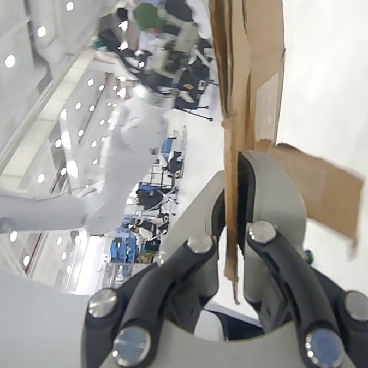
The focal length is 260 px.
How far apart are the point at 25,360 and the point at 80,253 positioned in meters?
6.541

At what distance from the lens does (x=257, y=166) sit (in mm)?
107

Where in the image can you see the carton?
[244, 56]

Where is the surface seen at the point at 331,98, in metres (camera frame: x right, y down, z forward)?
(0.182, -0.104, 0.291)

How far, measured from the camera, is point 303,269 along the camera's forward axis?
7.2 cm

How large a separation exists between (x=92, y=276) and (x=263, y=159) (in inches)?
268.80

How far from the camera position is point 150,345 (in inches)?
2.43

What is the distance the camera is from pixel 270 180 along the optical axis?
10.1 cm

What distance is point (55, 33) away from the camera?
583.1 centimetres

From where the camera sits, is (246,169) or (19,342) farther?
(19,342)

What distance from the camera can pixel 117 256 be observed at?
19.643 feet

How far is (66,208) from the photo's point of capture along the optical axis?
2.070ft

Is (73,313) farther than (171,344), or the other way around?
(73,313)

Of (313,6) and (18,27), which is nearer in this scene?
(313,6)

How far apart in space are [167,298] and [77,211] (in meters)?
0.616

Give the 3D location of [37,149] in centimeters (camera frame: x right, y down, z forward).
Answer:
(-282.8, -67.0, 552.9)

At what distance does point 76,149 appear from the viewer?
6.630 m

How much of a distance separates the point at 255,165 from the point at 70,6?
7474 millimetres
